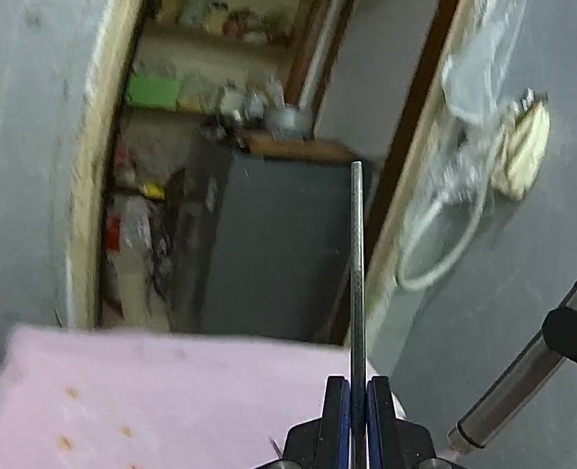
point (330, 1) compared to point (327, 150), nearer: point (327, 150)
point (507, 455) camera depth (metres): 0.7
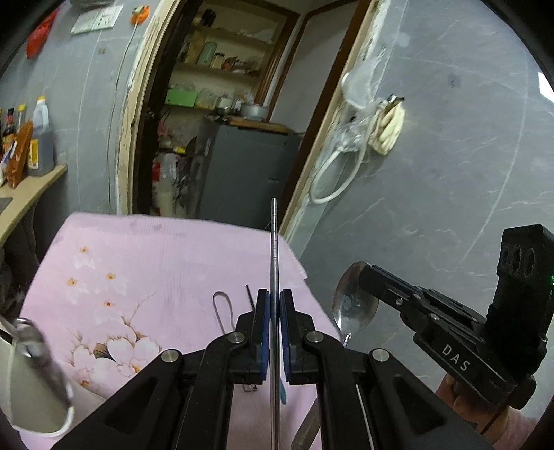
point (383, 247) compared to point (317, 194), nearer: point (383, 247)
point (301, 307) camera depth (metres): 0.3
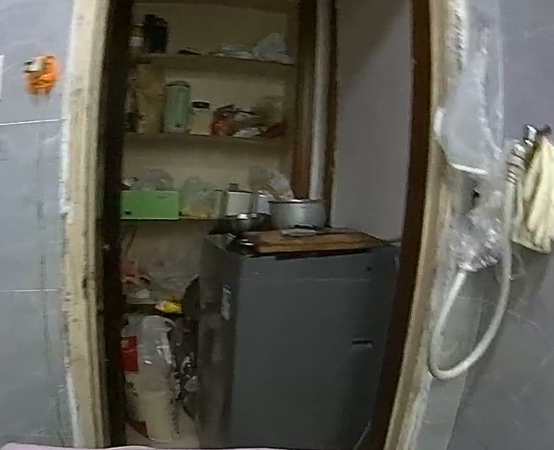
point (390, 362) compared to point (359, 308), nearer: point (390, 362)
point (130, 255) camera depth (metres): 2.0
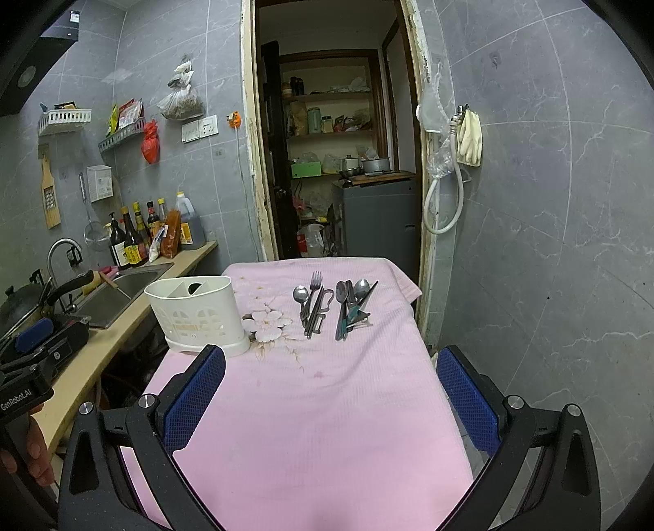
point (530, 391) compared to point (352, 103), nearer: point (530, 391)
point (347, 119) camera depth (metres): 1.9
